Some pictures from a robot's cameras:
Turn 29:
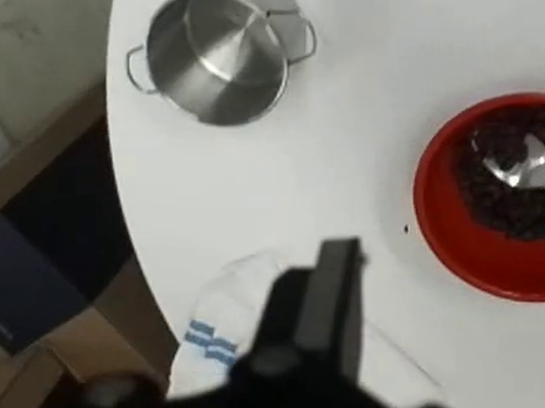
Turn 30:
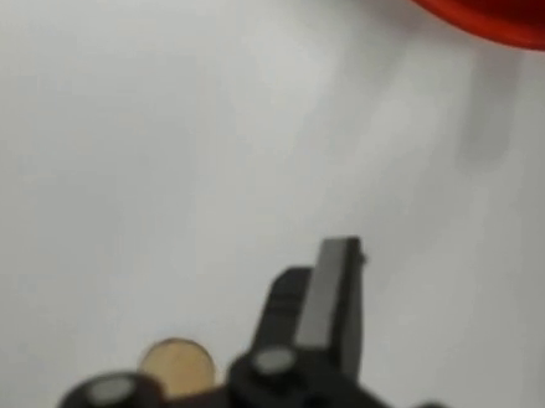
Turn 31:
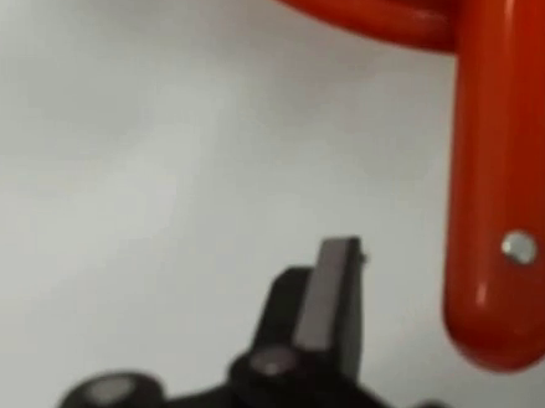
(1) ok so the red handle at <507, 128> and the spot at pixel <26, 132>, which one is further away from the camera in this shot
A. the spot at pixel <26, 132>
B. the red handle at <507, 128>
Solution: A
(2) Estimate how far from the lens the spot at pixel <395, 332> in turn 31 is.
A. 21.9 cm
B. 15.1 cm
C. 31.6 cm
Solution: A
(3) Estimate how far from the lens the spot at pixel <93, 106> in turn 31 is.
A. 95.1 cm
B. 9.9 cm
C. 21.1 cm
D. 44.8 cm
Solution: C
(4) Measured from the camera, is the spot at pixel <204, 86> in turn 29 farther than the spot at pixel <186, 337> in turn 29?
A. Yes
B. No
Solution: B
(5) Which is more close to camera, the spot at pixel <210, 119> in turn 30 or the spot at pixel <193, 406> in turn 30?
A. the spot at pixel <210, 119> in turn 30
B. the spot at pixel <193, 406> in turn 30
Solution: B
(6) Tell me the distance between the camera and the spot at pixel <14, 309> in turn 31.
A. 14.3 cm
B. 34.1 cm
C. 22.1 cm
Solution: C
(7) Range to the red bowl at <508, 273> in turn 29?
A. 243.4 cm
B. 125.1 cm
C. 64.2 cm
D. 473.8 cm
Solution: C
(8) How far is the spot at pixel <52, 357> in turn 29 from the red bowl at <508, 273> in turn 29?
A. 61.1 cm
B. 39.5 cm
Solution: A
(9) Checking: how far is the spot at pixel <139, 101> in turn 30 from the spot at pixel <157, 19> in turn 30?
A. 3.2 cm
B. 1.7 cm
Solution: A
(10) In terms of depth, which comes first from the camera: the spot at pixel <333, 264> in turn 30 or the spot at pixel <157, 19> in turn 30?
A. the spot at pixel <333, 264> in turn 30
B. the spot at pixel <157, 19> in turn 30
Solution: A
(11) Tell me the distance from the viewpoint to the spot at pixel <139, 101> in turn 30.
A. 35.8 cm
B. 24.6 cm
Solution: A
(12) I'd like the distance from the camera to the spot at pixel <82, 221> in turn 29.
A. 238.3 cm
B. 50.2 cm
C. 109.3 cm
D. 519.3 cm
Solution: C
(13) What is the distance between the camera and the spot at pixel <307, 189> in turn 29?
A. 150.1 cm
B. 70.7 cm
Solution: B
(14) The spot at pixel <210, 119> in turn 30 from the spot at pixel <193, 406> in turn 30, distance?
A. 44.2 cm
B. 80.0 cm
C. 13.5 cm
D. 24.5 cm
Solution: D
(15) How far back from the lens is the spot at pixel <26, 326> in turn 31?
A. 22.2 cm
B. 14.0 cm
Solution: A
